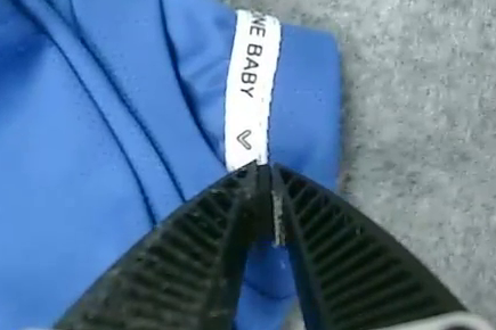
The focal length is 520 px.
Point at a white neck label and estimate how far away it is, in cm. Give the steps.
Pixel: (252, 87)
Edge pixels: (225, 89), (272, 94)
Apparent size = sqrt((272 - 225)^2 + (94 - 89)^2) = 47 px
Real size: about 1.2 cm
Depth = focal length * real size / apparent size = 520 * 1.2 / 47 = 13.3 cm
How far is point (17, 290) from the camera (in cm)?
13.1
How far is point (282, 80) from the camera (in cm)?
13.4
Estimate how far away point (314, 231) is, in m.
0.107
